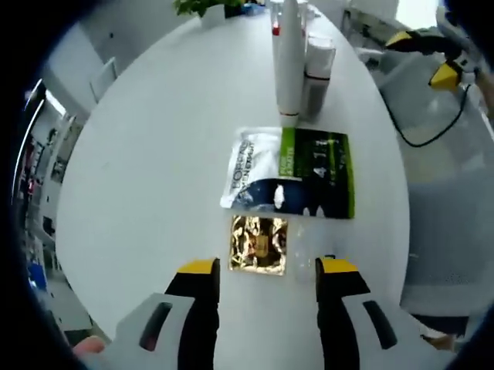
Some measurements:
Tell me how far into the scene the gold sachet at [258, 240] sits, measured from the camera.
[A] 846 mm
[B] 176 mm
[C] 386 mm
[B]
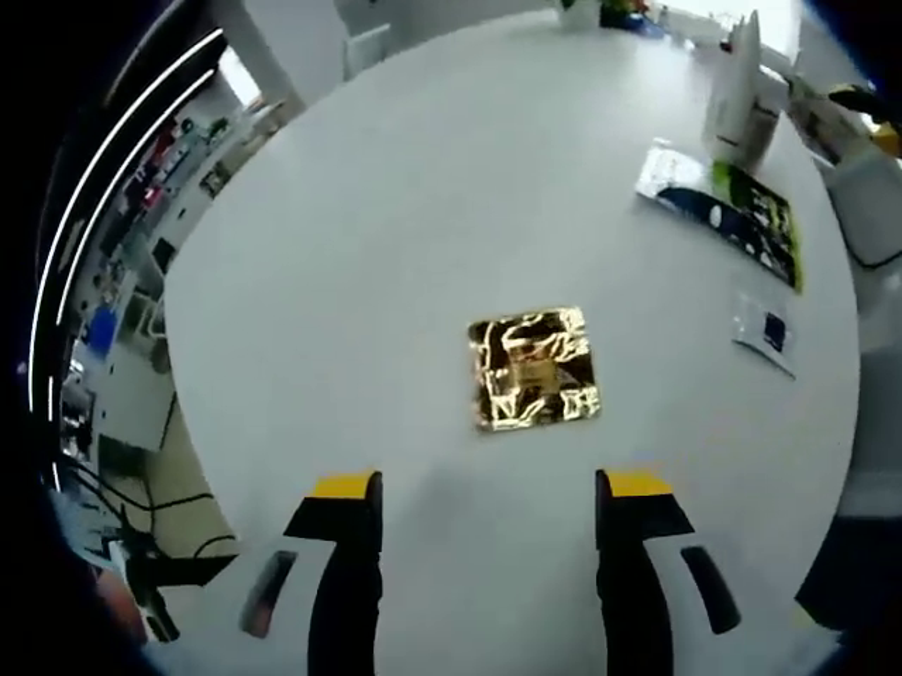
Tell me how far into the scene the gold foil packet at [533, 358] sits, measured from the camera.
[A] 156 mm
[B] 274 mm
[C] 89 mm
[A]
